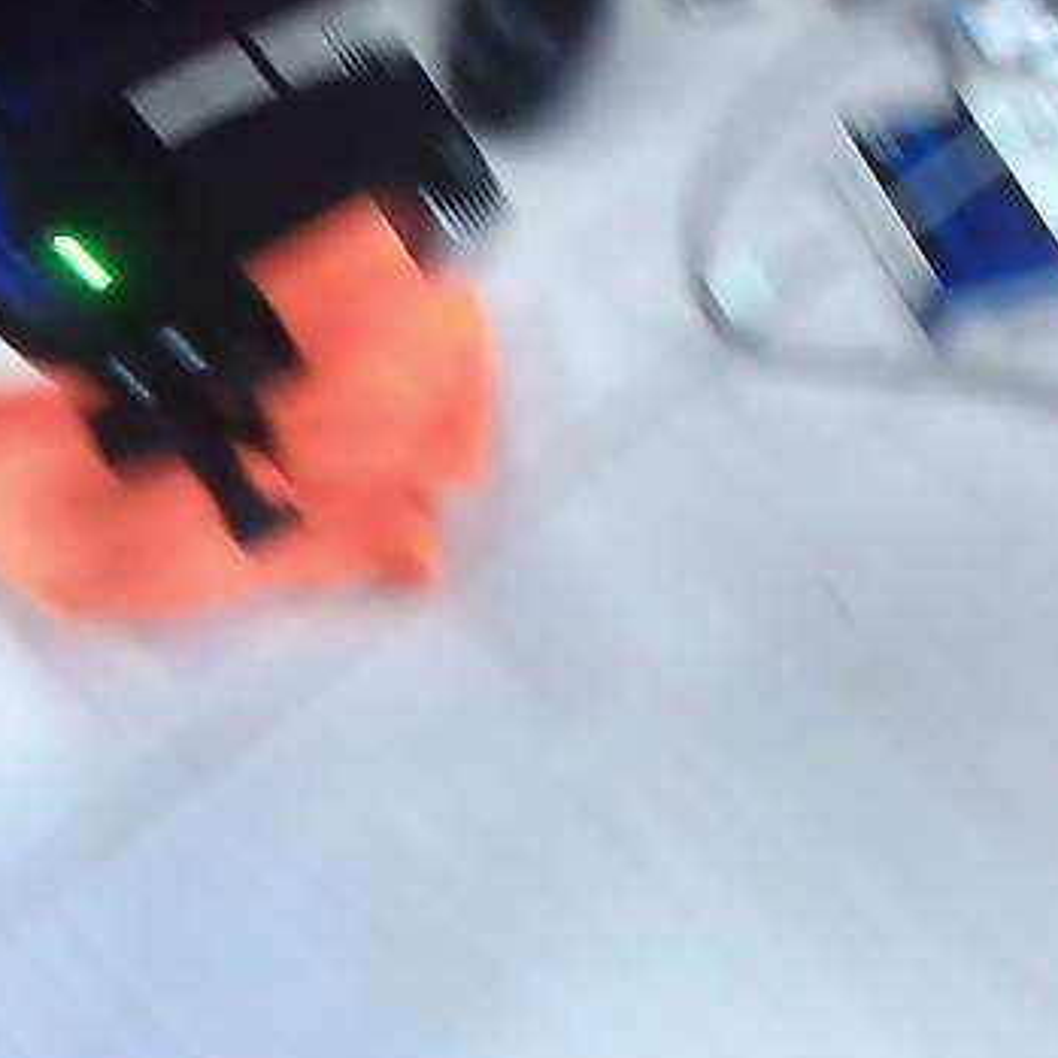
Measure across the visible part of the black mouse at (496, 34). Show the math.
Physical size ≈ 5.9 cm
Edges: (443, 30), (597, 42)
Size in the image = sqrt((597 - 443)^2 + (42 - 30)^2) = 154 px
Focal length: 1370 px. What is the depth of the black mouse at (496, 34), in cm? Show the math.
Depth = focal length * physical size / size in the image = 1370 * 5.9 / 154 = 52.5 cm
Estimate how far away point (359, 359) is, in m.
0.390
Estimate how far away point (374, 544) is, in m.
0.427
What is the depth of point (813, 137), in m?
0.559
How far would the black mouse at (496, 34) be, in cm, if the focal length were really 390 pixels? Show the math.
Depth = focal length * physical size / size in the image = 390 * 5.9 / 154 = 14.9 cm
